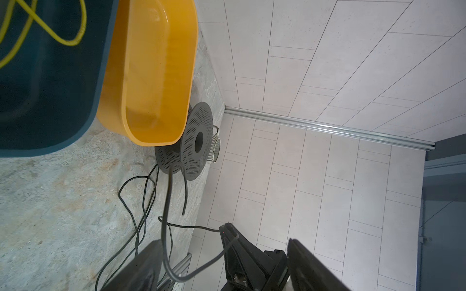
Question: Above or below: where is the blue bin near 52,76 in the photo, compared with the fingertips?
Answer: above

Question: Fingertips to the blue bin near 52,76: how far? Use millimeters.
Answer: approx. 226 millimeters

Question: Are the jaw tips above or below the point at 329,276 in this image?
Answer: above

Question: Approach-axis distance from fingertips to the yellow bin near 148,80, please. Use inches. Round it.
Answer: approx. 11 inches

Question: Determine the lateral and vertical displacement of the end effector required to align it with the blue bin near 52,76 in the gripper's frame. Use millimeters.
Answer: left: 172 millimeters / up: 81 millimeters

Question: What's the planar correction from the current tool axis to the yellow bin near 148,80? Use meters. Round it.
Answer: left: 0.14 meters / up: 0.07 meters

